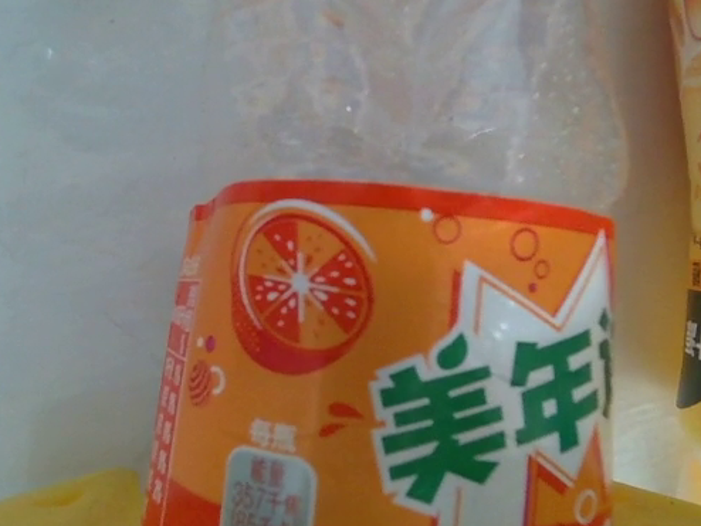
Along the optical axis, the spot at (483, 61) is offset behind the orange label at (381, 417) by 2.2 inches.
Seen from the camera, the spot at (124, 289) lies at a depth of 3.8 inches.
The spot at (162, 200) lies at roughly 3.9 inches from the camera.
